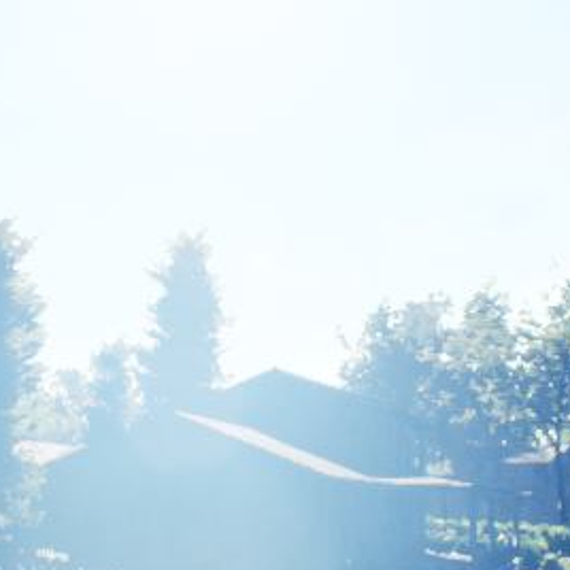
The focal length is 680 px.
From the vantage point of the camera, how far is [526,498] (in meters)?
74.8

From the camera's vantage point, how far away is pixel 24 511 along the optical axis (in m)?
27.4

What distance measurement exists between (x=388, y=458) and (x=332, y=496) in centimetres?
876

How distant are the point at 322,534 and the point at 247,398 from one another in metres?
11.5

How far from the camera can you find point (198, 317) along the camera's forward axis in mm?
57393

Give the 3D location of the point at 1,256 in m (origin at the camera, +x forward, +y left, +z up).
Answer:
(29.90, 13.20, 1.20)

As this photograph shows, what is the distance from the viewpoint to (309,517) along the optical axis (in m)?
24.7

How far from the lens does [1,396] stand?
29.2 metres

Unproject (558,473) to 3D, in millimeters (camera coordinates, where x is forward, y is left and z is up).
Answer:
(61043, -22558, -16286)

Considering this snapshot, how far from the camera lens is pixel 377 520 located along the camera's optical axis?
3253cm

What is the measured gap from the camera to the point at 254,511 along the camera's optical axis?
2441cm

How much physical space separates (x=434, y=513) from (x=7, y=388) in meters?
64.4

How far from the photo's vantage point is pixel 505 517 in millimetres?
75816

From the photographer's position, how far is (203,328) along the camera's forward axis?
5906 cm

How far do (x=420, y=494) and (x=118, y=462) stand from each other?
2070cm

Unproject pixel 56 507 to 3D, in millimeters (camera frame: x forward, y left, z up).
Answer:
(44222, 15752, -15370)

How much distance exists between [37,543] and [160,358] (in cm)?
2130

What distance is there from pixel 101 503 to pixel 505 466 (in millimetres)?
65283
